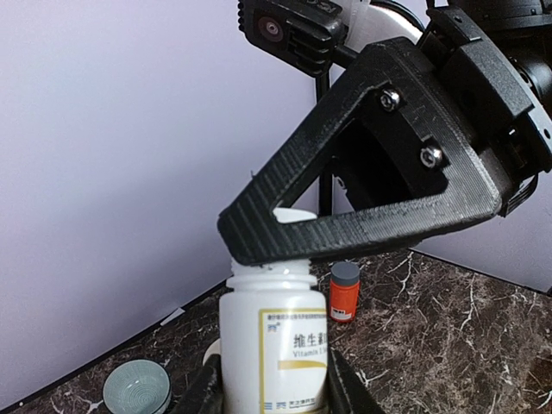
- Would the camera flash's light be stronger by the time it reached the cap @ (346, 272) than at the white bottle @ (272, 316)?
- no
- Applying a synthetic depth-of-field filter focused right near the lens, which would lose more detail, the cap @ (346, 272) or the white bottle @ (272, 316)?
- the cap
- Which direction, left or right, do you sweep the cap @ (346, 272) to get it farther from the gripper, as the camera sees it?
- right
